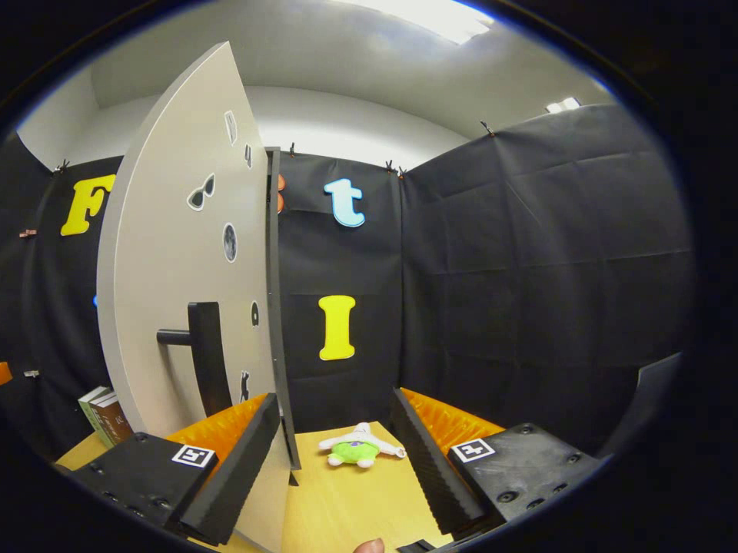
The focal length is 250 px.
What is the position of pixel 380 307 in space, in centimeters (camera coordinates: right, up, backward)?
(1.1, -3.4, -23.6)

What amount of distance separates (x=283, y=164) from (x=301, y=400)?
0.246 metres

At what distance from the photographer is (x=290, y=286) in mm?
192

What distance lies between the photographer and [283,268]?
0.189 metres

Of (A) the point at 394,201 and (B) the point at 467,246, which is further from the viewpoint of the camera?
(A) the point at 394,201

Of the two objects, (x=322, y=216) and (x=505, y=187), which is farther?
(x=322, y=216)

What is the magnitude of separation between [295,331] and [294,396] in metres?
0.070

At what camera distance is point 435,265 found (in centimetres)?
22.0

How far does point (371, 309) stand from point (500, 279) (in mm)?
121

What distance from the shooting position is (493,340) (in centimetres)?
16.4

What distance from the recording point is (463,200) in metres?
0.189

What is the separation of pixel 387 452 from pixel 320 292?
0.153 meters

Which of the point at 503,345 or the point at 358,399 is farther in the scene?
the point at 358,399

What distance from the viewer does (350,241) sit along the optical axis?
0.223 meters

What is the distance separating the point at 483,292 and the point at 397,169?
0.617 feet

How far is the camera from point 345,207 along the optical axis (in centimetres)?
22.1

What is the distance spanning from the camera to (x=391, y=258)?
246 mm

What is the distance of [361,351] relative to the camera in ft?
0.734

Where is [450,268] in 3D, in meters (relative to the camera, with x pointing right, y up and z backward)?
(0.070, 0.008, -0.205)

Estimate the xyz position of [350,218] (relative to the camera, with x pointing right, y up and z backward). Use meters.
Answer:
(-0.016, 0.061, -0.223)

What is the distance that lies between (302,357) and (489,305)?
159mm
